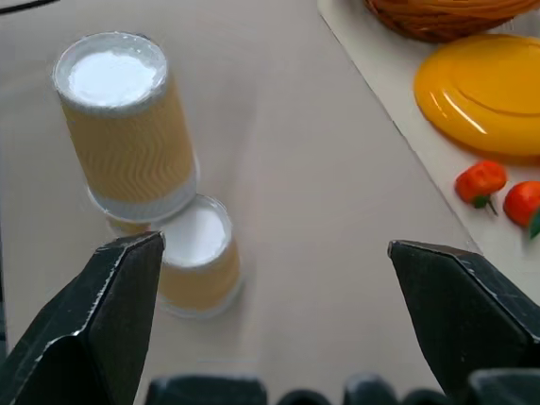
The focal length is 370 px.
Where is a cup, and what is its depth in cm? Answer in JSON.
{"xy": [112, 79], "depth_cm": 17.6}
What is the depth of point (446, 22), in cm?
43.2
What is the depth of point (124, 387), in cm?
6.7
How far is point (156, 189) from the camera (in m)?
0.215
